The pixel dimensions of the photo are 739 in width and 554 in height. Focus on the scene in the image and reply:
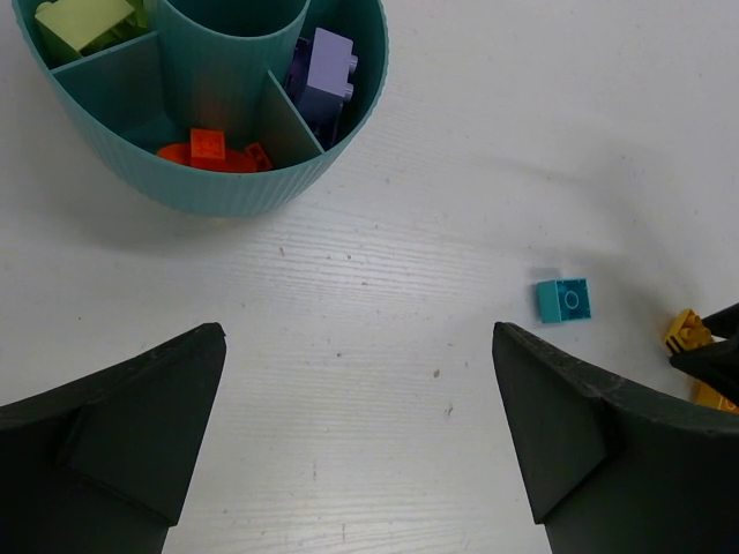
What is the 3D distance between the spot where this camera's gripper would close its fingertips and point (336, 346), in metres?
0.137

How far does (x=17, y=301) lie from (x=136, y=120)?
4.28 inches

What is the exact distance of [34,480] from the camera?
0.068 m

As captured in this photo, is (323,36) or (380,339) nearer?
(323,36)

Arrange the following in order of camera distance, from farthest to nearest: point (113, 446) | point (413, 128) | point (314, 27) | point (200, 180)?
point (413, 128), point (314, 27), point (200, 180), point (113, 446)

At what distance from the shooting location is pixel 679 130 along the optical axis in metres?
0.440

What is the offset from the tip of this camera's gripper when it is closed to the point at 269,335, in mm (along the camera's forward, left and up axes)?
(119, 55, -15)

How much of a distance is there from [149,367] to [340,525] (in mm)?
211

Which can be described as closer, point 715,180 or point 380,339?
point 380,339

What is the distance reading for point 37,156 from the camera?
0.772 feet

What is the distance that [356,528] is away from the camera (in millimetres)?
273

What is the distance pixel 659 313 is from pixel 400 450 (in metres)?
0.272

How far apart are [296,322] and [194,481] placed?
4.05 inches

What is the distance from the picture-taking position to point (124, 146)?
167 millimetres

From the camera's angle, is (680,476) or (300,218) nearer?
(680,476)

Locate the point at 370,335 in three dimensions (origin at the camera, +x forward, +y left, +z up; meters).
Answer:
(0.292, 0.002, -0.033)

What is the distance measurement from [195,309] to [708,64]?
1.845ft

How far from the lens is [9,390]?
0.716 ft

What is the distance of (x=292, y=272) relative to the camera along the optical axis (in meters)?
0.279

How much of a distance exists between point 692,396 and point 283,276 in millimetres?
375

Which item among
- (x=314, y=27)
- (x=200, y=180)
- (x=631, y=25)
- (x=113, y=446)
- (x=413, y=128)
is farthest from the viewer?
(x=631, y=25)

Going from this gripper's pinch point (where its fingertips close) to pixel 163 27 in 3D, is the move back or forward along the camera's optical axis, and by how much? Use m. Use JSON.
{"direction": "forward", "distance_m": 0.019}

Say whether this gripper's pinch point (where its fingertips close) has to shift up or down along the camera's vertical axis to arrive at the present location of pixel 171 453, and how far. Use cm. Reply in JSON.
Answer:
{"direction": "down", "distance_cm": 2.7}

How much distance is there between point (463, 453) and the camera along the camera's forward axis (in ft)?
1.006

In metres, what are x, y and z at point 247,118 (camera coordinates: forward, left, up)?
(0.222, 0.062, 0.082)

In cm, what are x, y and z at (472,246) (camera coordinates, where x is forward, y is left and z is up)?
(33.1, -7.3, 2.7)

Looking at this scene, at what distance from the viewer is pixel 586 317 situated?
0.335 meters
